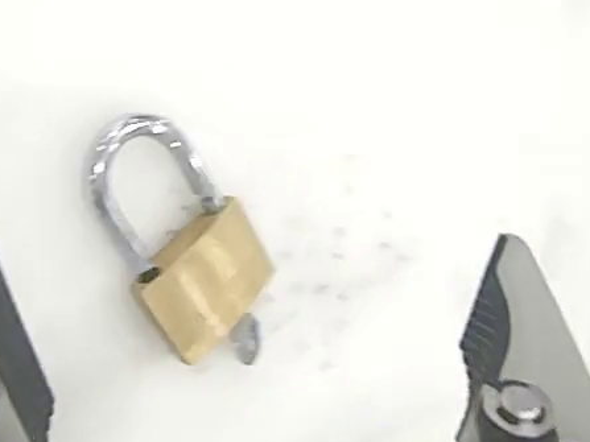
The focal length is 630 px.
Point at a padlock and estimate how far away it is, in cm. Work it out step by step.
Pixel: (201, 284)
Endpoints: (132, 268), (243, 211)
Size in the image = √((243 - 132)² + (268 - 211)²) = 125 px
True size ≈ 4.0 cm
Depth = focal length · true size / size in the image = 630 · 4.0 / 125 = 20.2 cm
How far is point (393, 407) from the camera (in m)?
0.307
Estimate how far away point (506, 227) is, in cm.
36.1
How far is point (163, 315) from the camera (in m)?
0.189
